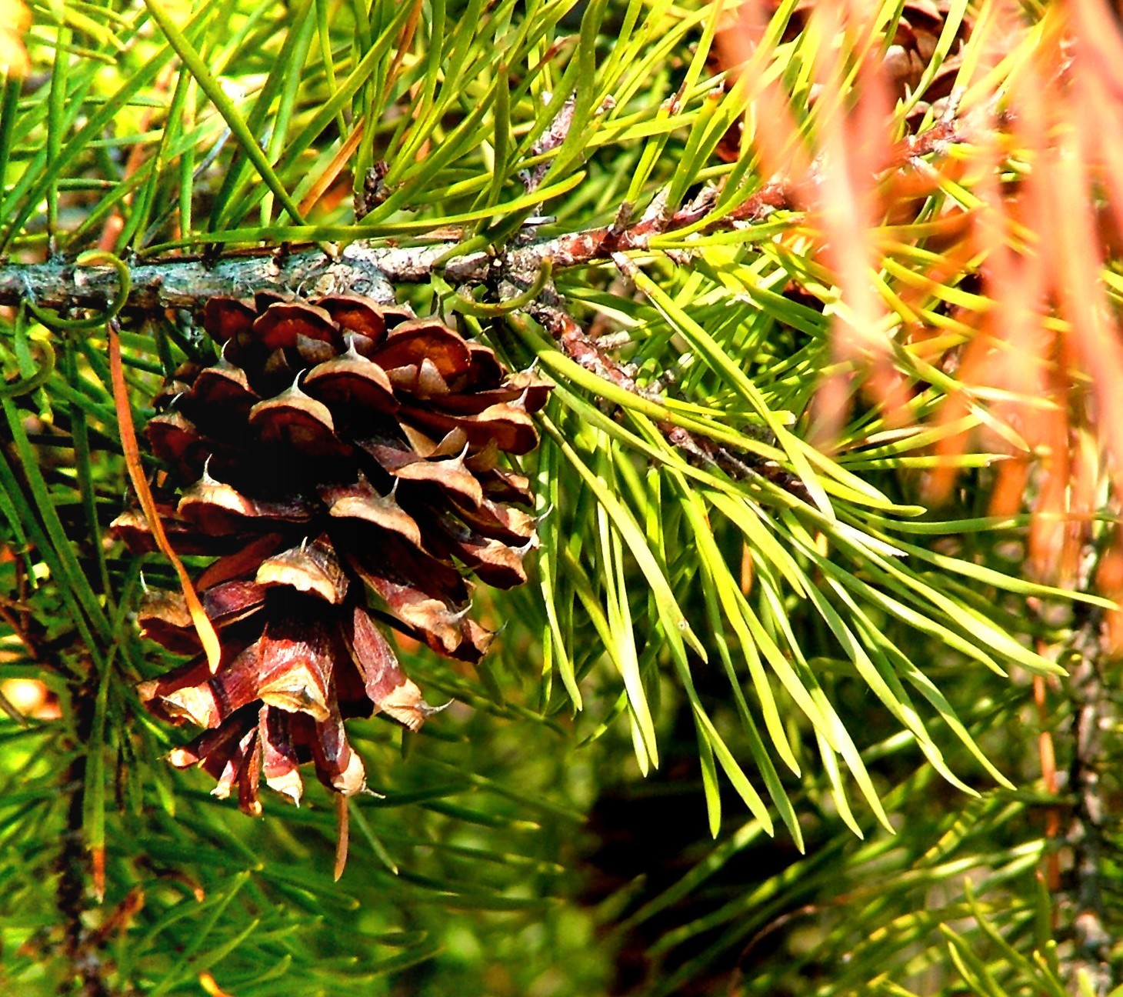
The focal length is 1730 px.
[INFO] width across the pine cone at (329, 528): 0.04 meters
[INFO] approx. length of the orange-brown pine needle at (151, 505): 0.04 meters
[INFO] camera-to-orange-brown pine needle at (151, 505) distance: 0.17 meters
[INFO] the pine cone at (329, 528) depth from viewpoint: 0.18 meters
